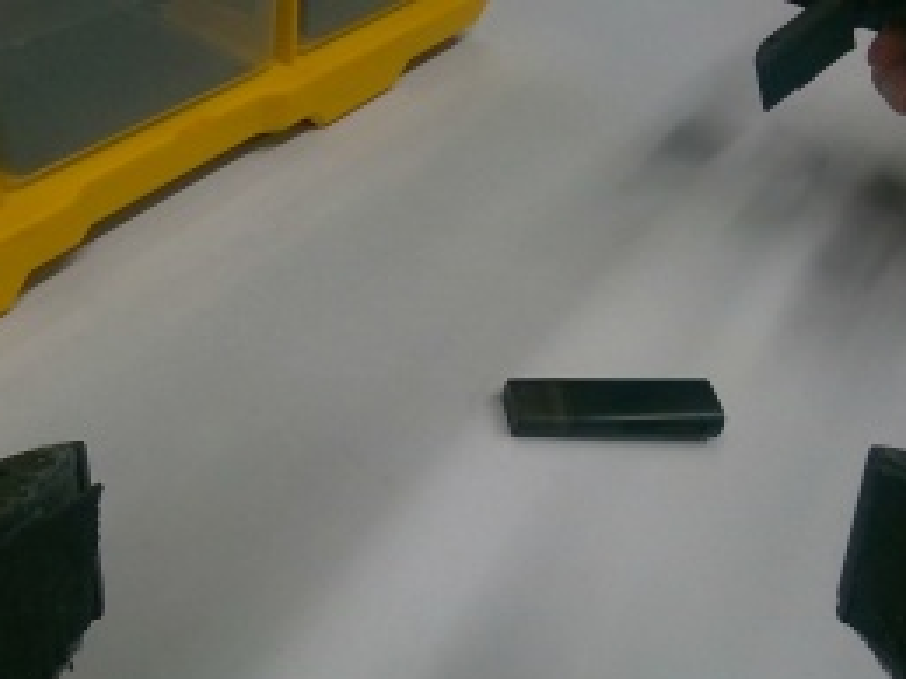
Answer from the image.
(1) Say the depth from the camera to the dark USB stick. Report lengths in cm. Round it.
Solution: 21
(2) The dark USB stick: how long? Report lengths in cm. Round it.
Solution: 6
